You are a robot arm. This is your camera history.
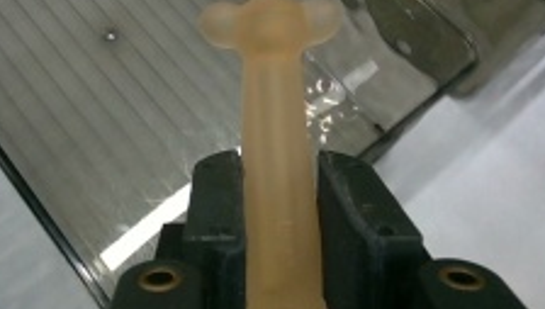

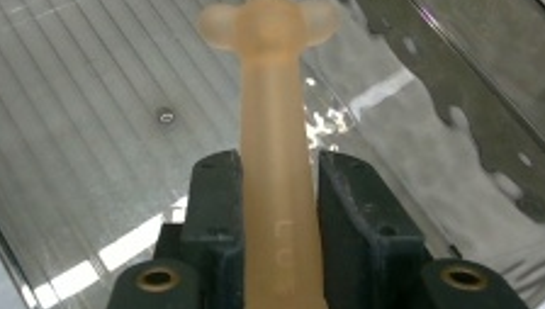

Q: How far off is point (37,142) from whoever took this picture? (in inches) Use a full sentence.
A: Point (37,142) is at a depth of 8.3 inches.
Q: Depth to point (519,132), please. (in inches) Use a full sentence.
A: The z-distance from the camera to point (519,132) is 6.9 inches.
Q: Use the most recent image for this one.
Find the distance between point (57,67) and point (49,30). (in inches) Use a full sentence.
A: The vector from point (57,67) to point (49,30) has a length of 0.8 inches.
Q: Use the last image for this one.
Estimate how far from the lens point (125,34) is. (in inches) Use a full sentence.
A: Point (125,34) appears at a camera distance of 9.5 inches.
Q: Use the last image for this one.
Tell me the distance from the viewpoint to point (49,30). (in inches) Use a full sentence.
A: Looking through the camera, point (49,30) is about 9.2 inches away.
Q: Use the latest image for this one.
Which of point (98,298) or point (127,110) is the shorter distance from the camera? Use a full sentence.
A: Comparing point (98,298) and point (127,110), the smaller distance from the camera belongs to point (98,298).
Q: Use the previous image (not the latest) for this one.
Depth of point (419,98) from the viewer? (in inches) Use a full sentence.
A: The camera is separated from point (419,98) by 8.9 inches.
